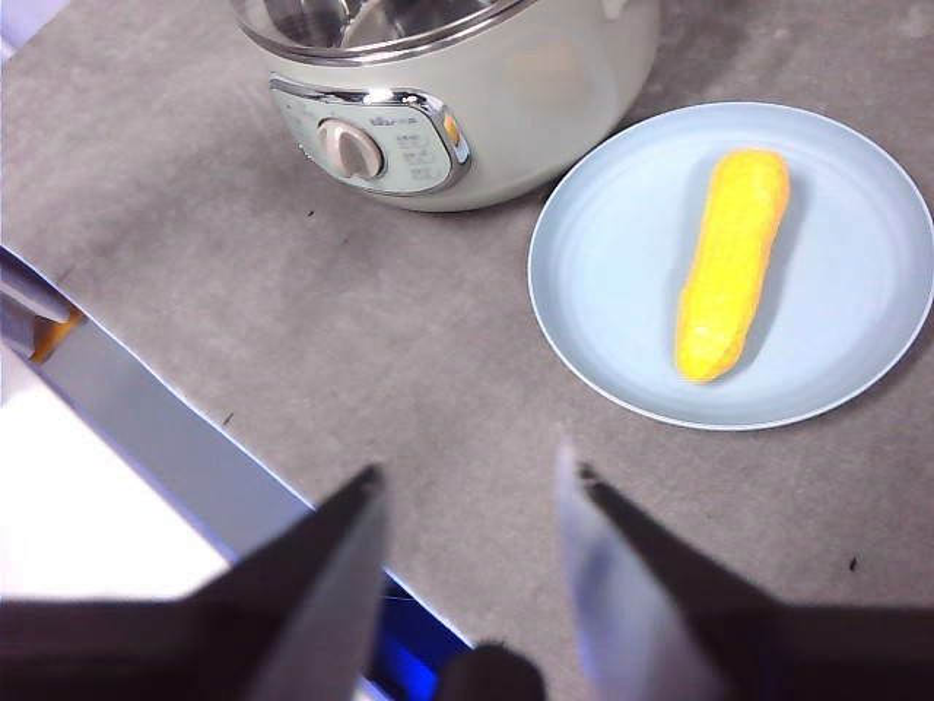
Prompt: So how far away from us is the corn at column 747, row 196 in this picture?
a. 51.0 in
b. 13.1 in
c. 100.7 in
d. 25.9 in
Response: b

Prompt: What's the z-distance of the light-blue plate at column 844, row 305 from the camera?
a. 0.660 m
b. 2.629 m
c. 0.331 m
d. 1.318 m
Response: c

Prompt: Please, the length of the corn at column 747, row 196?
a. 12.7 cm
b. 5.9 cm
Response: a

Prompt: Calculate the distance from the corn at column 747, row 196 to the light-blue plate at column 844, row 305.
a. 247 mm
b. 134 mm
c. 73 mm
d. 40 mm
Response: c

